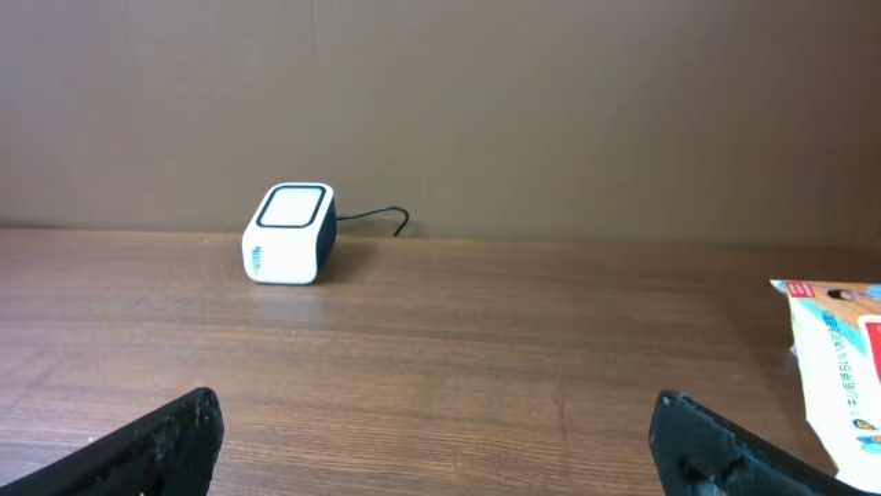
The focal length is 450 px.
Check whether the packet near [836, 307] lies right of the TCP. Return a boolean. True
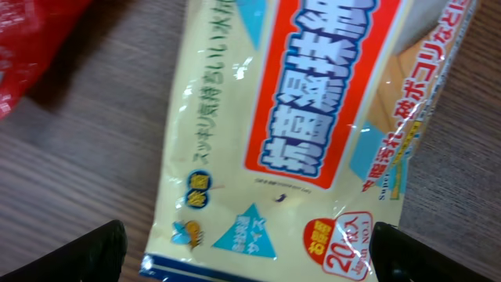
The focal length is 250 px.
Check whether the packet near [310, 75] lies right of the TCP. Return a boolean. True
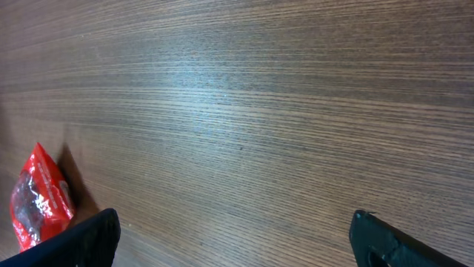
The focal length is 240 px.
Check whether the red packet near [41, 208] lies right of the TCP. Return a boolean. False
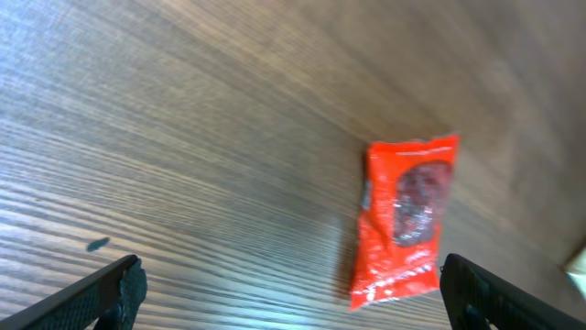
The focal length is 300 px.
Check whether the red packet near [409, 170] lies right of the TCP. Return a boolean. True
